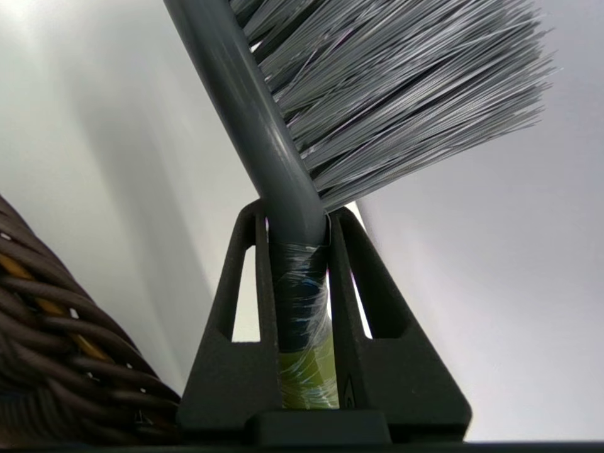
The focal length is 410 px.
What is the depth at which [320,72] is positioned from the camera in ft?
0.35

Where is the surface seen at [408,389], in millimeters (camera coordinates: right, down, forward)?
(18, 27, 70)

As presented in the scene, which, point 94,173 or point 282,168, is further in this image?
point 94,173

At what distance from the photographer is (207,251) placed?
0.20 metres

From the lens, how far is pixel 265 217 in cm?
11.1

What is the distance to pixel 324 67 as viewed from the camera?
10.6 centimetres

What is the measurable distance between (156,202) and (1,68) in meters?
0.09

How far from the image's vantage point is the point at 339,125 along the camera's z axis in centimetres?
11.0

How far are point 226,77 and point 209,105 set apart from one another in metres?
0.13

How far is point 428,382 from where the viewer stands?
71mm

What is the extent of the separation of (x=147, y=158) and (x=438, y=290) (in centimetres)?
18.9

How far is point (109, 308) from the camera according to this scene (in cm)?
17.4

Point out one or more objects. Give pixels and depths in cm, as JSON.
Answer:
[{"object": "dark grey bristles", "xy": [394, 94], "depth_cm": 11.0}, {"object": "brush", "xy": [262, 126], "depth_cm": 10.2}]

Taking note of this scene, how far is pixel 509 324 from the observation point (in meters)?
0.26

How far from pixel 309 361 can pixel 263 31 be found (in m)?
0.09

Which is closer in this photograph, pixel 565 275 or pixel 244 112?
pixel 244 112

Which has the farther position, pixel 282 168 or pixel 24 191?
pixel 24 191

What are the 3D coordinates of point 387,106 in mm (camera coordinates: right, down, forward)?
(22, -32, 110)
